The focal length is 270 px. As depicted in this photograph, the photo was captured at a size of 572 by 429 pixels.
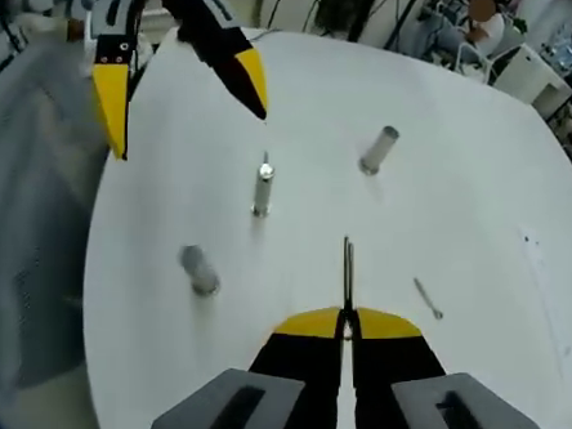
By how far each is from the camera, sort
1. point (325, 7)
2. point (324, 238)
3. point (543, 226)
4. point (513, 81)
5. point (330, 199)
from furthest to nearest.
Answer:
point (513, 81), point (325, 7), point (543, 226), point (330, 199), point (324, 238)

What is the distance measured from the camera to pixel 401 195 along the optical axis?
12.19 inches

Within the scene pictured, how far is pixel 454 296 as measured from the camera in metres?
0.253

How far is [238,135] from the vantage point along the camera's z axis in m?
0.311

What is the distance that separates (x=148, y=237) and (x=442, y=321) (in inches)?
11.92

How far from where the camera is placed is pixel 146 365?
0.597 feet

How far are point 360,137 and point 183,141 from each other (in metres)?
0.226

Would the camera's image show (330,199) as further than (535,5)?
No

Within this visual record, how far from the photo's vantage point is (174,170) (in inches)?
10.80

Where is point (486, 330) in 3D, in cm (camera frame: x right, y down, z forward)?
(22.2, 14.5, 23.5)

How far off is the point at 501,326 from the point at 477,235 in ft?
0.431

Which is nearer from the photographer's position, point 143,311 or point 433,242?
point 143,311

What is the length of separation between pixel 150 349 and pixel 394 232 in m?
0.270

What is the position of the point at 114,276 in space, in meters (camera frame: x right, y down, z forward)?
(-0.161, 0.059, 0.211)

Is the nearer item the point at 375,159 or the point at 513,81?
the point at 375,159

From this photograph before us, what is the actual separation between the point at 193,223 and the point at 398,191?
236 mm

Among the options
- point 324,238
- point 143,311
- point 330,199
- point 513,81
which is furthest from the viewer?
point 513,81

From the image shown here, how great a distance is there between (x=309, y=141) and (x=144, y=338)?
0.280 m

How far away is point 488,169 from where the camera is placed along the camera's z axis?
37.5cm

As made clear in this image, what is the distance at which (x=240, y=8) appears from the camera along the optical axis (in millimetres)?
2066

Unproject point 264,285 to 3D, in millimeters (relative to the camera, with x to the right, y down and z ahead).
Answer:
(-20, 62, 236)

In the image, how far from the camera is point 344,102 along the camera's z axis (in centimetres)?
37.8

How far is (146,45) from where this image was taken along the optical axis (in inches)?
26.90
